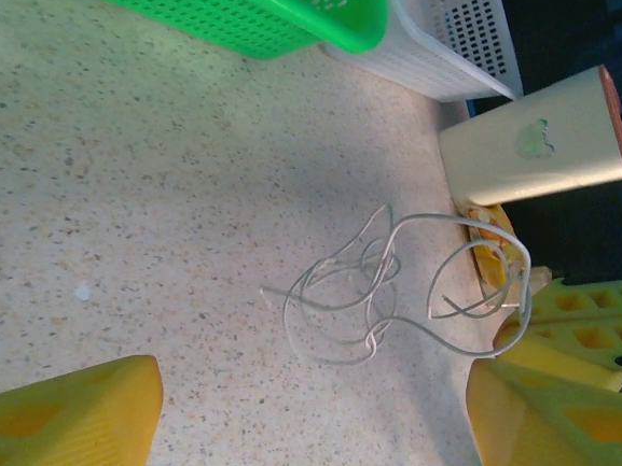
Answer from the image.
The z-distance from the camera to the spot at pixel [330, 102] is 415 millimetres.
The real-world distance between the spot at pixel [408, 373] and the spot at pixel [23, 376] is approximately 332 millimetres.
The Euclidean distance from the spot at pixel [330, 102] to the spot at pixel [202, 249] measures 218 millimetres.
